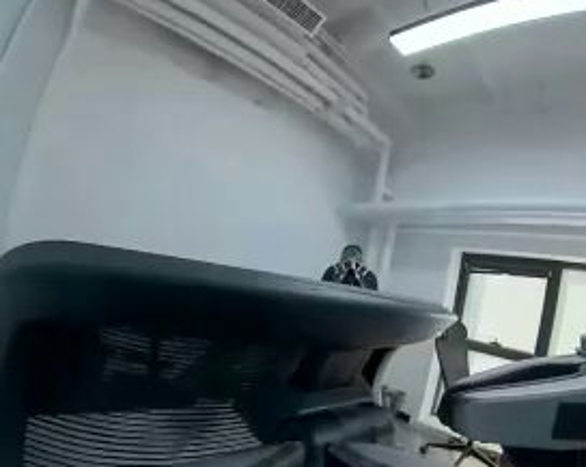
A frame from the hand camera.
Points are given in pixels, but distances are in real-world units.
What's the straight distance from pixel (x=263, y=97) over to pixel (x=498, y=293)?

~2.76 meters.

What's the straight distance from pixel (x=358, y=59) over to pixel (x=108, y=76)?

~2.01 meters.

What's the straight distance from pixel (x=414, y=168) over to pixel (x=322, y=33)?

~1.56 meters.

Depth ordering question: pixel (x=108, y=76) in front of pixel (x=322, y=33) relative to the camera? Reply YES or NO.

YES.

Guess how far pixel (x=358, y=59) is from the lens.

~2.76 meters.

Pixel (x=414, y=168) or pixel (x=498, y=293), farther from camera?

Pixel (x=414, y=168).

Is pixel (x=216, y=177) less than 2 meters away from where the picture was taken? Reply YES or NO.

NO.

